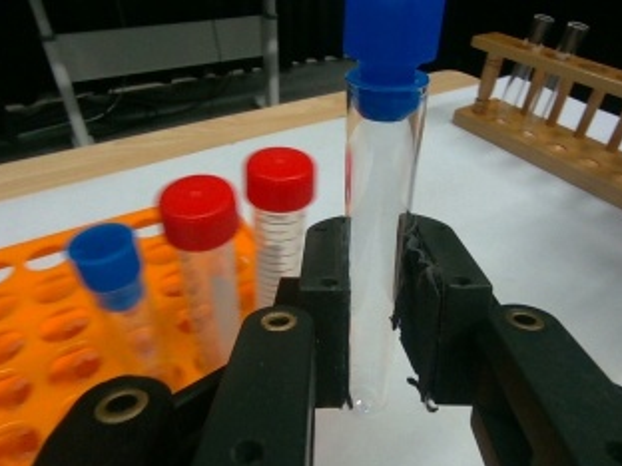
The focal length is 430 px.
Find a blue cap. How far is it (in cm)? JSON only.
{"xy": [100, 247], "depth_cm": 10.6}
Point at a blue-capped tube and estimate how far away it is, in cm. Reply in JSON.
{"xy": [391, 32], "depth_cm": 5.4}
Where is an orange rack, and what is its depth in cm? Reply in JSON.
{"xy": [16, 349], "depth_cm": 15.9}
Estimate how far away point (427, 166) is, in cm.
37.3
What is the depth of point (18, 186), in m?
0.348
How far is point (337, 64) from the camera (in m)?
2.424
